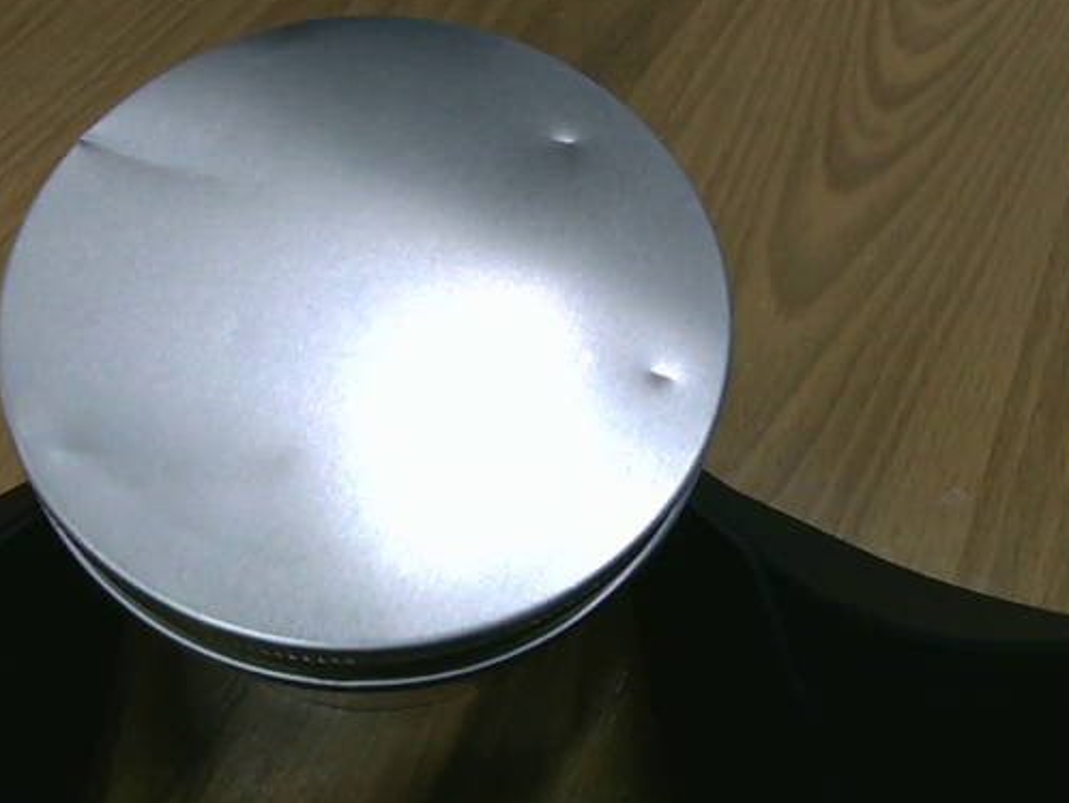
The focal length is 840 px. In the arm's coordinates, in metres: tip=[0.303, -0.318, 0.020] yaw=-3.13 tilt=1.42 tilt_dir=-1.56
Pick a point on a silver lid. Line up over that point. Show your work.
Silver lid: pixel (363, 323)
Where the gripper would land: (379, 444)
Gap right in the image ≈ 0.003 m
Gap up in the image ≈ -0.013 m (measured in the arm's xy plane; from this camera angle, the point appears above the landing spot)
Image right, in the arm's axes = (cos(yaw), sin(yaw)) = (cos(-3.13), sin(-3.13)) = (-1.000, -0.012)
Image up, in the arm's axes = (-sin(yaw), cos(yaw)) = (0.012, -1.000)
Move = gap right × image right + gap up × image up = 0.003 × (-1.000, -0.012) + (-0.013) × (0.012, -1.000) = (-0.003, 0.013) m
Goal = tip + move = (0.303, -0.318) + (-0.003, 0.013) = (0.300, -0.305) m
Length of the move = √((-0.003)² + 0.013²) = 0.013 m
Lined up before moving (within 0.02 m)? 0.013 < 0.02, so yes
